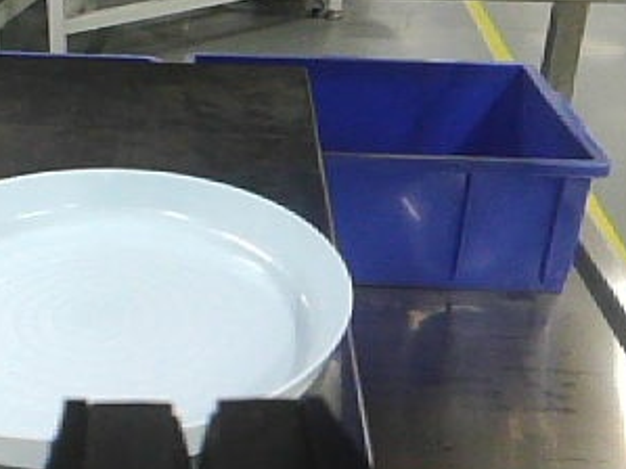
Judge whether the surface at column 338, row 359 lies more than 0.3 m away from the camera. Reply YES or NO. YES
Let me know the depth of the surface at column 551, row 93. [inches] 50.2 in from the camera.
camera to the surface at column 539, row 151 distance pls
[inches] About 50.2 in.
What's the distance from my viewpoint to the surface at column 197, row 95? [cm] Approximately 59.4 cm.
